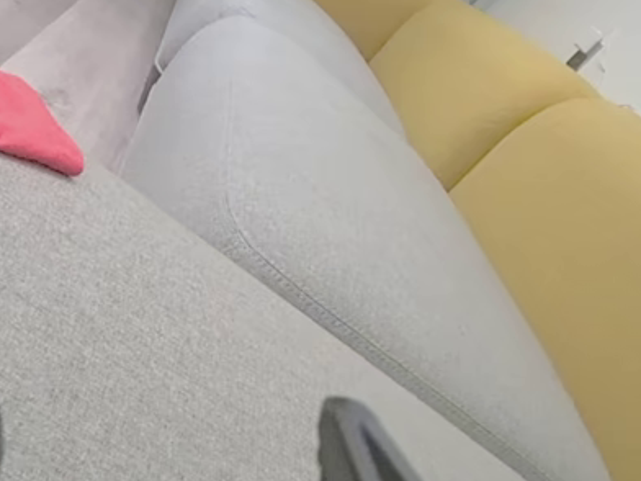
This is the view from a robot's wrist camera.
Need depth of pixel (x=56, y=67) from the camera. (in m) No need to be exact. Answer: Around 1.7 meters.
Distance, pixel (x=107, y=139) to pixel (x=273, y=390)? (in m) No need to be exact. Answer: Around 1.3 meters.
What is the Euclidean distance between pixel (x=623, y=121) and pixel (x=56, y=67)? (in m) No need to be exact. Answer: Around 1.1 meters.
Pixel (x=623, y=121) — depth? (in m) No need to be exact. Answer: Around 1.6 meters.
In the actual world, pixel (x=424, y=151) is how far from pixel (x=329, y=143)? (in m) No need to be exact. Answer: Around 1.0 meters.
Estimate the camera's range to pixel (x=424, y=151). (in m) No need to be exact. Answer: Around 2.0 meters.
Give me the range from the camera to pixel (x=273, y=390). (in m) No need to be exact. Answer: Around 0.4 meters.
